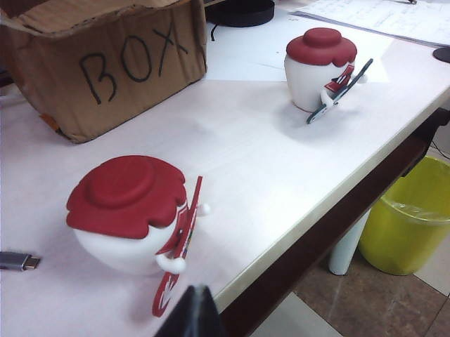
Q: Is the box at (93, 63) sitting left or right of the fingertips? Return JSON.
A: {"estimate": "left"}
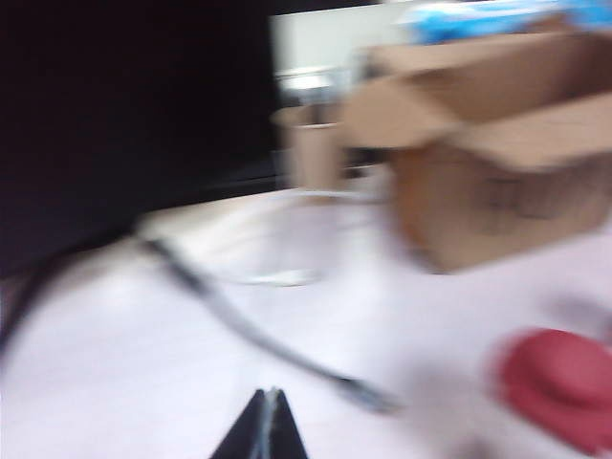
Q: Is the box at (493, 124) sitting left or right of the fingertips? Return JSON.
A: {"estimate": "right"}
